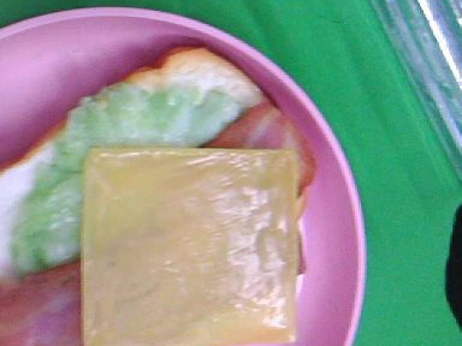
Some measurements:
Q1. Report fingertip-to-bacon at (31,323) range. Report lengths in cm. Roughly is fine.
A1. about 13 centimeters

